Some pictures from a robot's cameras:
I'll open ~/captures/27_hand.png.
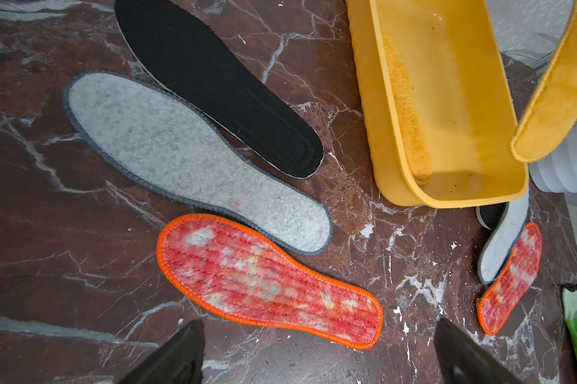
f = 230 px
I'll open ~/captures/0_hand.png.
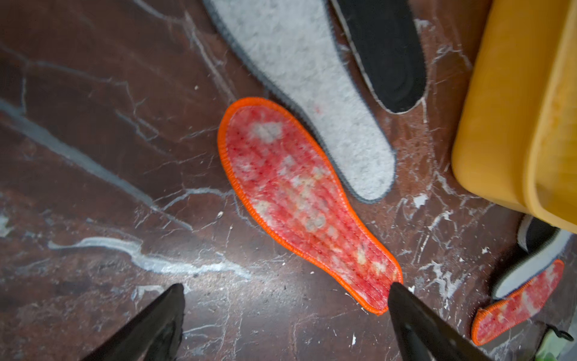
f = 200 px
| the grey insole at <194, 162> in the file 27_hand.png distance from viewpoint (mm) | 212 |
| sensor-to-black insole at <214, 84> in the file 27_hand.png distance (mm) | 231 |
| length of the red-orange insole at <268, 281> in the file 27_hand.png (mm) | 239 |
